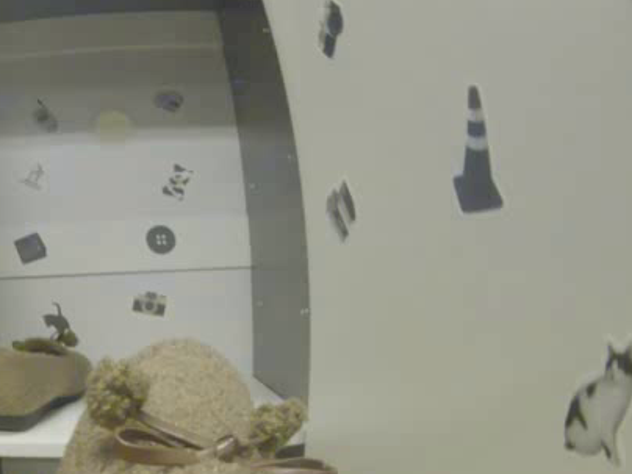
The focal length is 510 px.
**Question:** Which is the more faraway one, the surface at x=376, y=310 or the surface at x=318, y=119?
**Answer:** the surface at x=318, y=119

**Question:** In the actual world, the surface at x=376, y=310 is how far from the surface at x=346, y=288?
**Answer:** 0.044 meters

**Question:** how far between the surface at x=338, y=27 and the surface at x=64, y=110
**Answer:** 0.473 meters

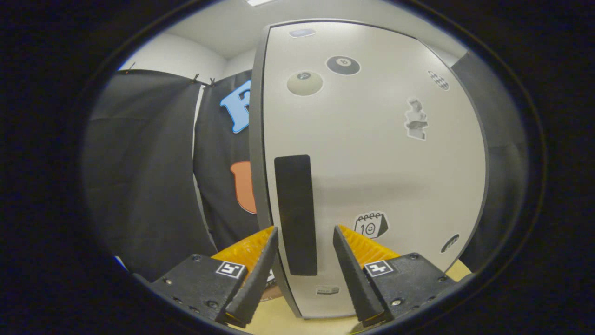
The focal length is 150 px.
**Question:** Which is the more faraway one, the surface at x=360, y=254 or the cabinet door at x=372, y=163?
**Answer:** the cabinet door at x=372, y=163

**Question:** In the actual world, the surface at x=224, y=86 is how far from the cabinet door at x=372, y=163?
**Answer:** 1.172 meters

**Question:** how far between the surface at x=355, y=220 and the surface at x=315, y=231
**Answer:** 0.047 meters

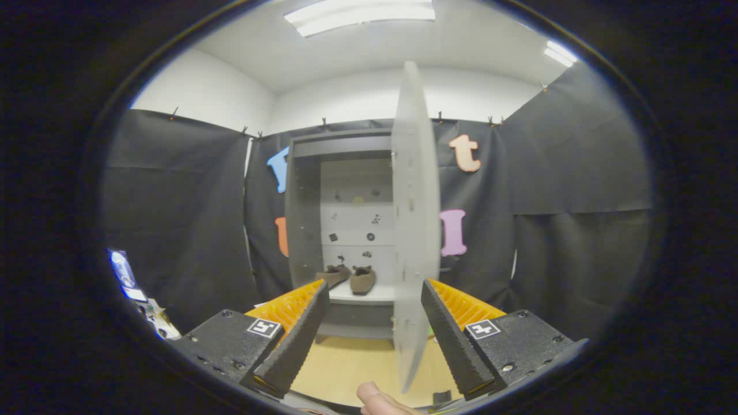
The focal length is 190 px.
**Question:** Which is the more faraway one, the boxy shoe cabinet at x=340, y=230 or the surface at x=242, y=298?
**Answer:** the surface at x=242, y=298

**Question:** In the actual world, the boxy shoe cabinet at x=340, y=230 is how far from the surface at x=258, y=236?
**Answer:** 0.732 meters

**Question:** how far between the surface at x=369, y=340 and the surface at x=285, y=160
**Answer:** 1.333 meters

